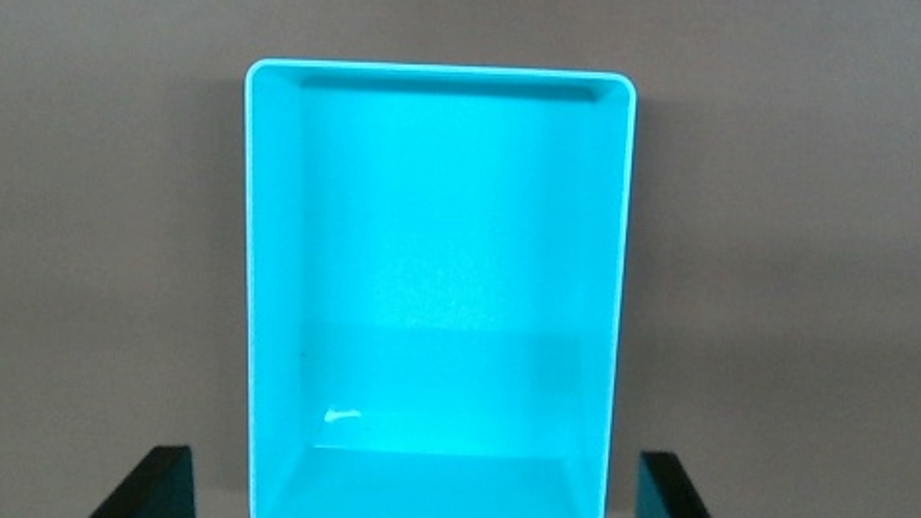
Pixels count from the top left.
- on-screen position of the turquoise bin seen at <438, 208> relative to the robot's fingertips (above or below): above
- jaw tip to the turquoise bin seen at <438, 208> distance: 40 centimetres
